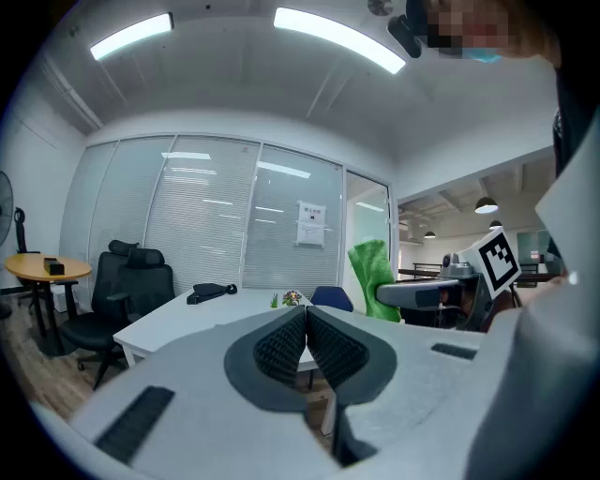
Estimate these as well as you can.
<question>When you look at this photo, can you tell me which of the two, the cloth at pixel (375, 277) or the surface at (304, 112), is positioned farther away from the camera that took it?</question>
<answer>the surface at (304, 112)</answer>
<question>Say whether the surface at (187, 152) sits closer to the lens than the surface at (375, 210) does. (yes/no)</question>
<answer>yes</answer>
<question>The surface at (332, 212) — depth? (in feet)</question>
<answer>5.5 ft</answer>
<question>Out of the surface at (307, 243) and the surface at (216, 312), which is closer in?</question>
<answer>the surface at (216, 312)</answer>
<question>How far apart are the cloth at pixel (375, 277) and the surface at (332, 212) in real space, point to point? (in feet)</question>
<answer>5.1 ft</answer>
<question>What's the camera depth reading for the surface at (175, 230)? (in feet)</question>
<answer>3.7 ft</answer>
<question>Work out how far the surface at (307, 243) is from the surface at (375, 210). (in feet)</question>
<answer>4.1 ft</answer>
